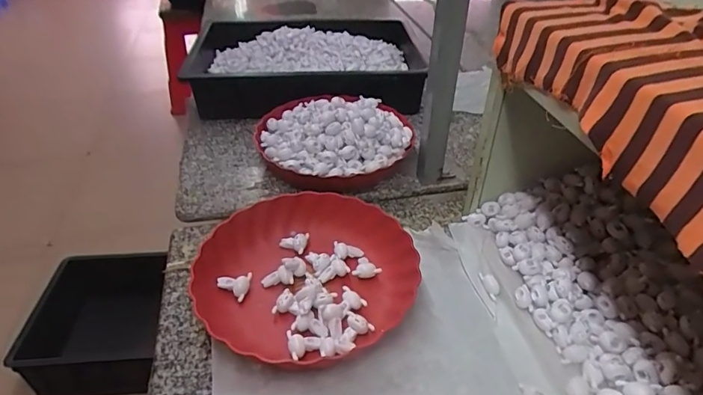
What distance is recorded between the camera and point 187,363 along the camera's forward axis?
0.453 metres

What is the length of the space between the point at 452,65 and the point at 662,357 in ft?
1.269

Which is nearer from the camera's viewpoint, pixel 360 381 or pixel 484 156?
pixel 360 381

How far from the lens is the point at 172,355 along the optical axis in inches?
18.15

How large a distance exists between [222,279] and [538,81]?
0.394m

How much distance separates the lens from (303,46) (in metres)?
0.949

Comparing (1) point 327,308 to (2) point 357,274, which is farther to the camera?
(2) point 357,274

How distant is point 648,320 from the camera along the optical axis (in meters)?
0.446

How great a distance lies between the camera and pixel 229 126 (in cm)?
83.7

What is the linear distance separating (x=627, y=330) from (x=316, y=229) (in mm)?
367

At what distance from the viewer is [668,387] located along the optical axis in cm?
38.7

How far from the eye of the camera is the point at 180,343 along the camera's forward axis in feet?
1.547

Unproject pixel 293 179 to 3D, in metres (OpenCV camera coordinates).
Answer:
(-0.086, -0.027, 0.661)

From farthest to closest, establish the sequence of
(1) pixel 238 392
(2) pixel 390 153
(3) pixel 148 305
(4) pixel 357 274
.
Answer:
(3) pixel 148 305 → (2) pixel 390 153 → (4) pixel 357 274 → (1) pixel 238 392

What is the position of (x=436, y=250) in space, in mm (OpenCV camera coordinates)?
(109, 68, 574)

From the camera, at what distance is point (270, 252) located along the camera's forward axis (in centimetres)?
58.6

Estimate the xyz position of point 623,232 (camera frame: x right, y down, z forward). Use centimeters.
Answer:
(31.4, 4.0, 51.8)

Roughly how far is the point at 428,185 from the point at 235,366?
388 mm

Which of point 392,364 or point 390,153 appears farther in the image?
point 390,153

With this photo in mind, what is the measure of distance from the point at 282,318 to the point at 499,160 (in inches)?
12.57

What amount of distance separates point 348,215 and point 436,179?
0.573ft

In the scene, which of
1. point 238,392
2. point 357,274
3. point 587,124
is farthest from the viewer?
point 357,274

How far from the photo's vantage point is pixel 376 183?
26.58 inches
